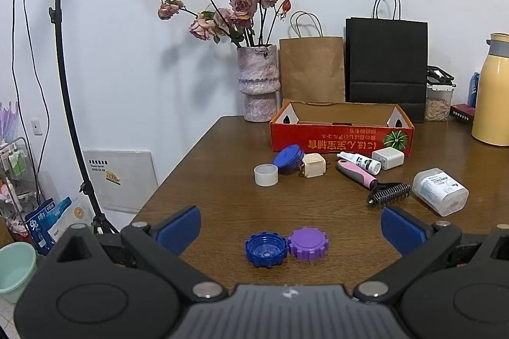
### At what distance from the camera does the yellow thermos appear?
59.8 cm

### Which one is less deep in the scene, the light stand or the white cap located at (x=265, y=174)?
the white cap

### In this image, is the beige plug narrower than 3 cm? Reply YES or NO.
NO

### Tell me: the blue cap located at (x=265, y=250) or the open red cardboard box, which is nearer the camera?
the blue cap

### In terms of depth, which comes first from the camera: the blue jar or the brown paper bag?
the blue jar

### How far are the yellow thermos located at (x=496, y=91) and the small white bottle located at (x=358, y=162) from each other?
44.8 cm

